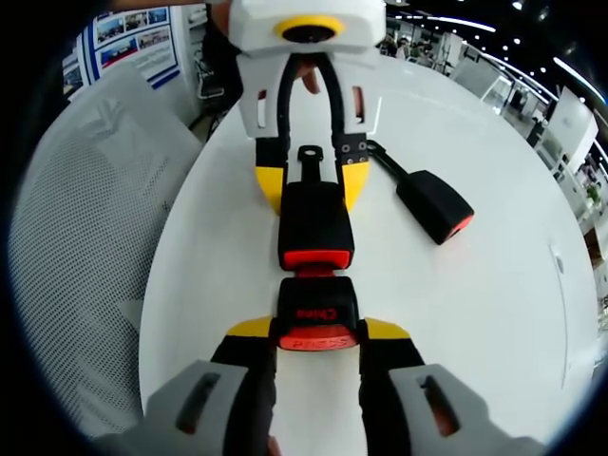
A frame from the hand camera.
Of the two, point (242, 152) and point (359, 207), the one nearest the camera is point (359, 207).
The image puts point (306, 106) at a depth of 30.2 centimeters.
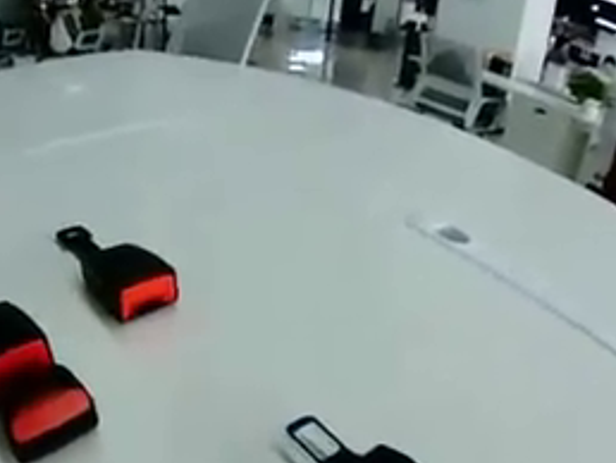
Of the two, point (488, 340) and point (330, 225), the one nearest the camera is point (488, 340).
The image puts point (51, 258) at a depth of 39.4 centimeters.
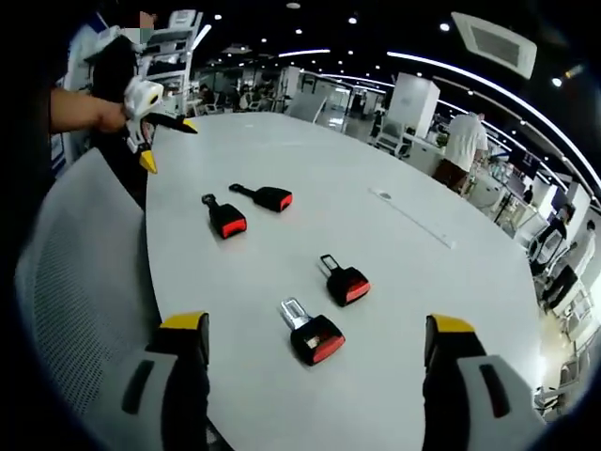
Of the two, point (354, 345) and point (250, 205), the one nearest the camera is point (354, 345).
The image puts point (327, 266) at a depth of 30.0 centimeters.
